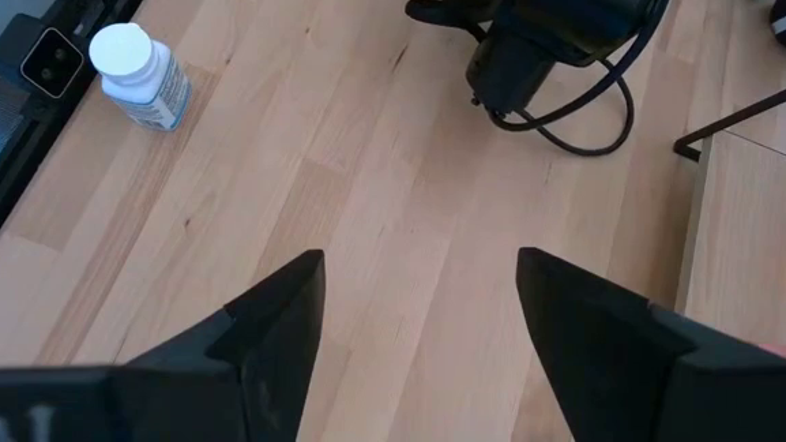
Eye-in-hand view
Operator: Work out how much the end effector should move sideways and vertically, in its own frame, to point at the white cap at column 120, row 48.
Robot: You'd move 18.9 cm left and 4.3 cm up.
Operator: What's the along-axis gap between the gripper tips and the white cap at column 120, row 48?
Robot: Around 21.8 cm forward.
